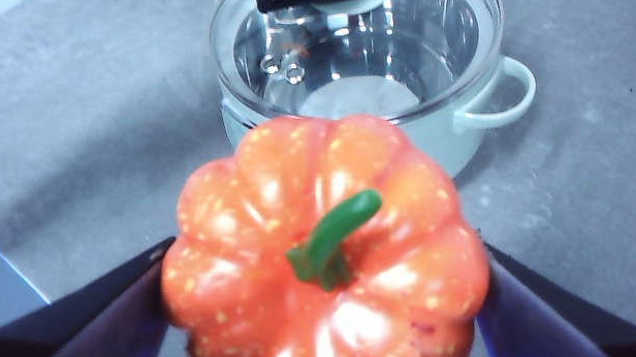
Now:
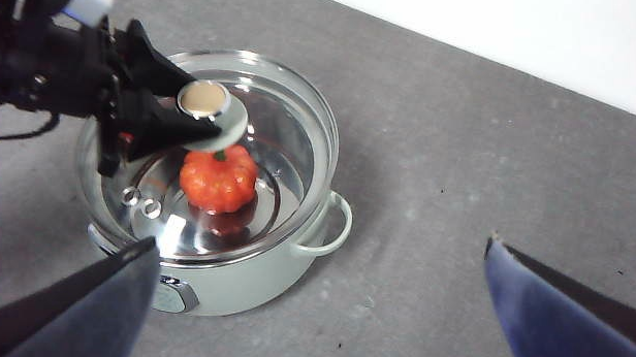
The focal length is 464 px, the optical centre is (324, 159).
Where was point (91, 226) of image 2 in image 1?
[226, 99]
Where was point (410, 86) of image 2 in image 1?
out of view
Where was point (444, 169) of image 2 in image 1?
[631, 66]
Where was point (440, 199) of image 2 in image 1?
[629, 99]
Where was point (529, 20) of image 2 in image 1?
out of view
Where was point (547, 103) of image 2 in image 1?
out of view
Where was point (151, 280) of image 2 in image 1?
on the gripper
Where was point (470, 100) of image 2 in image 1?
out of view
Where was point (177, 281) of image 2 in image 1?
hidden
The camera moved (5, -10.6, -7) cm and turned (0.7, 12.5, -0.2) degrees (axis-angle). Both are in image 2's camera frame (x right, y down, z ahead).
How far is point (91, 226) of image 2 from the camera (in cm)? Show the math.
Same point in image 1: (226, 99)
Lens distortion: small
Without the rotation = (226, 99) rotated by (-0.7, -12.5, 0.2) degrees = (114, 100)
Shift in y = 100 - 226 = -126 px
Pixels from centre = 100 - 159 = -59 px
Depth = (focal length · move down - pixels from centre · move ahead) / shift = (464 · (-10.6) - (-59) · (-7)) / (-126) = (-4918.4 - 413) / (-126) = -5331.4 / (-126) = 42.3 cm
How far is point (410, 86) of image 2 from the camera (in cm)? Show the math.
Same point in image 1: out of view, so can't triangulate
Estimated depth ≈ 71.8 cm
